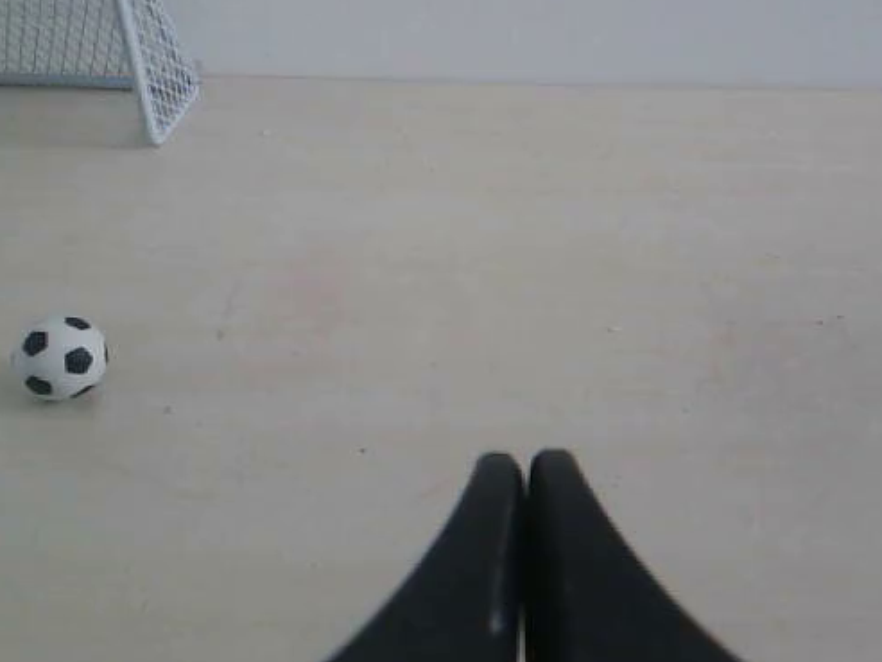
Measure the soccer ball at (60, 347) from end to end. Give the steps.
True span ≈ 3.5 cm
Edges: (60, 316), (60, 400)
Span in the image = 400 - 316 = 84 px
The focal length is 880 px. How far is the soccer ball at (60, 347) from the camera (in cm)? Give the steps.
Depth = focal length × true span / span in the image = 880 × 3.5 / 84 = 36.7 cm
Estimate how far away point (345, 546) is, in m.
0.323
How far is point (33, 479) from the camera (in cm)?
34.4
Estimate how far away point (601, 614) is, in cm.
7.8
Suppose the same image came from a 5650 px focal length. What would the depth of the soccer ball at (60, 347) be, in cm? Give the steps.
Depth = focal length × true span / span in the image = 5650 × 3.5 / 84 = 235.4 cm
